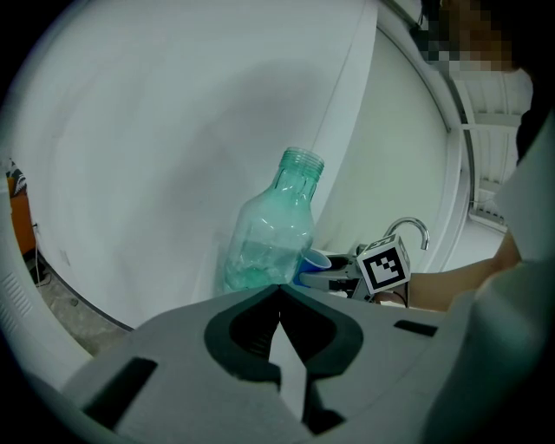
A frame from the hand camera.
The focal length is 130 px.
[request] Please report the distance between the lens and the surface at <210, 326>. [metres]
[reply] approximately 0.050 m
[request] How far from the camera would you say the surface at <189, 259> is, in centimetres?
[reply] approximately 30.2 cm
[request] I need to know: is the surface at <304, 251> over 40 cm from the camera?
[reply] no
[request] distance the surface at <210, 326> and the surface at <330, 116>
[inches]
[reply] approximately 16.7 in
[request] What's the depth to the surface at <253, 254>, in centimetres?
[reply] approximately 18.1 cm
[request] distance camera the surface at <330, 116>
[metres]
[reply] approximately 0.270 m
